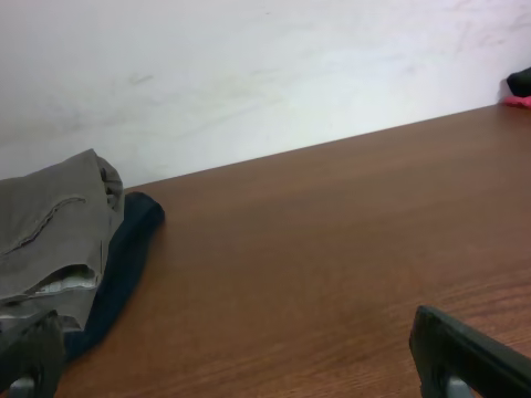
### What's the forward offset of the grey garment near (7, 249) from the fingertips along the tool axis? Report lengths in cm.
22.6 centimeters

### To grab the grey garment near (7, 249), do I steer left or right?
left

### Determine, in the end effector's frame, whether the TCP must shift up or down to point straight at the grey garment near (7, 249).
down

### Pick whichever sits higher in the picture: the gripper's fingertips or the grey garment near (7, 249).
the grey garment near (7, 249)

